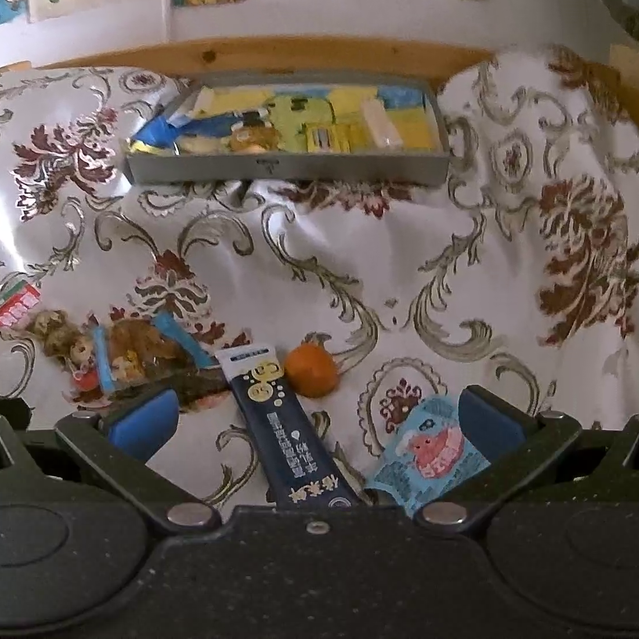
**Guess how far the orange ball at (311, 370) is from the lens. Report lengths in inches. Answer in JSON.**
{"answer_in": 11.5}

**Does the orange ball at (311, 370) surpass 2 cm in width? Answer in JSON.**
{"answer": true}

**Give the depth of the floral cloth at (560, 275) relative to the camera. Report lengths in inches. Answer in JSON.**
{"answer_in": 12.1}

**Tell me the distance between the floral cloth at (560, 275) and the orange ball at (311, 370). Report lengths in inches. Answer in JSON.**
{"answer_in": 8.2}

